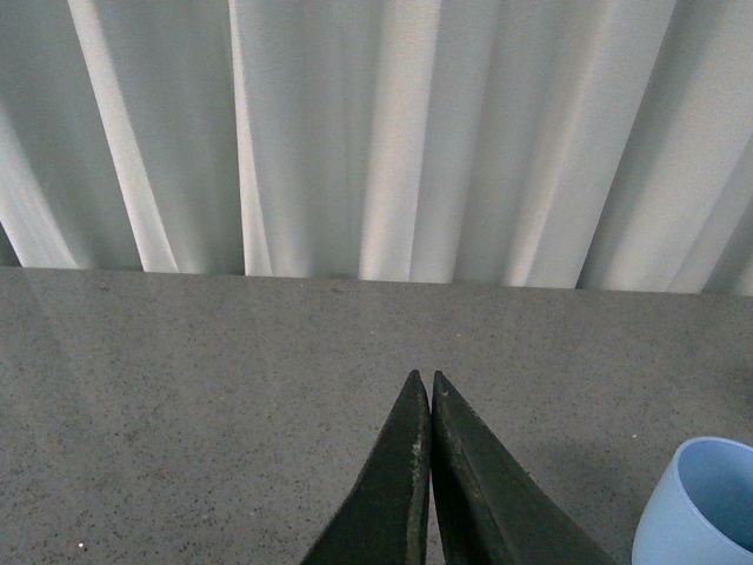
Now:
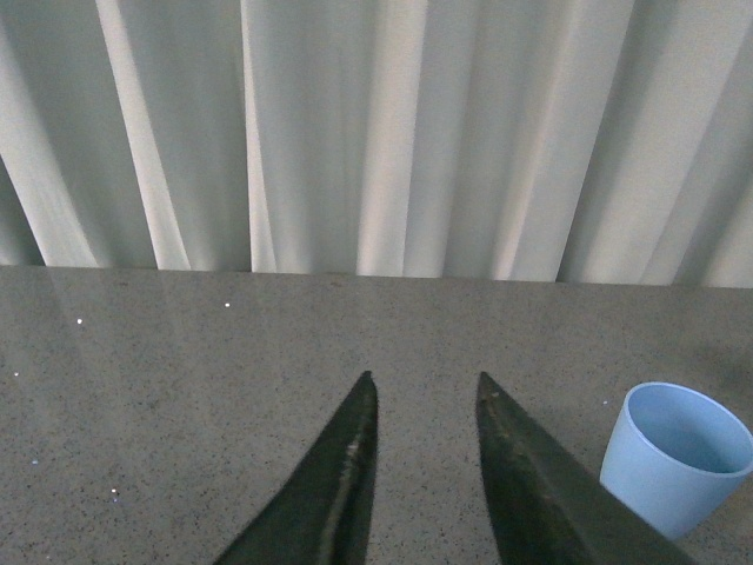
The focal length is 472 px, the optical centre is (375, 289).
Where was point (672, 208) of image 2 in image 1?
[709, 212]
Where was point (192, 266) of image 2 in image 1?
[180, 268]
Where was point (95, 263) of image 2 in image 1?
[75, 264]
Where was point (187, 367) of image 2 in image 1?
[171, 390]
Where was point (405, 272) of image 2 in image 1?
[412, 277]
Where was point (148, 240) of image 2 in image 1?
[133, 239]
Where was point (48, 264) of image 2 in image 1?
[24, 264]
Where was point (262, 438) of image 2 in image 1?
[252, 479]
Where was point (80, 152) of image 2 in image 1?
[53, 144]
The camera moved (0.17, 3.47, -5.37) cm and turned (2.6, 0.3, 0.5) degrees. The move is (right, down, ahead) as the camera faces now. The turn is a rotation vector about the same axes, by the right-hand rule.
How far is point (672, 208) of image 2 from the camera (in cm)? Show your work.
Match in image 1: (709, 212)
Lens distortion: small
Corrected for the turn = (709, 212) rotated by (-2.6, -0.3, -0.5) degrees = (703, 231)
Shift in x = 703 - 672 = 31 px
Pixels from centre = 703 - 375 = 328 px
Depth = (focal length * move right - pixels from centre * move ahead) / shift = (472 * 0.17 - 328 * (-5.37)) / 31 = (80.24 - (-1761.36)) / 31 = 1841.6 / 31 = 59.4 cm
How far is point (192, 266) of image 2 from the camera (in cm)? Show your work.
Match in image 1: (180, 268)
Lens distortion: small
Corrected for the turn = (180, 268) rotated by (-2.6, -0.3, -0.5) degrees = (177, 291)
Shift in y = 291 - 266 = 25 px
Pixels from centre = 291 - 289 = 2 px
Depth = (focal length * move down - pixels from centre * move ahead) / shift = (472 * 3.47 - 2 * (-5.37)) / 25 = (1637.84 - (-10.74)) / 25 = 1648.58 / 25 = 65.9 cm
